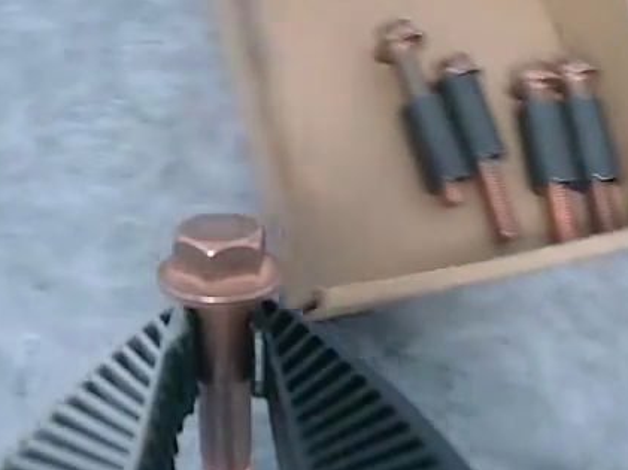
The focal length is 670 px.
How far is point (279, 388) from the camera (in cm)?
10.4
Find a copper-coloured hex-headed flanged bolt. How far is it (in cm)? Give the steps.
Position in the image: (400, 39)
Endpoints: (391, 19), (449, 204)
Size in pixels = sqrt((449 - 391)**2 + (204 - 19)**2) = 194 px
Actual size ~ 7.0 cm
Distance = focal length * actual size / size in pixels = 670 * 7.0 / 194 = 24.2 cm
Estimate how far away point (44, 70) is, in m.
0.231
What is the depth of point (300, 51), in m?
0.244
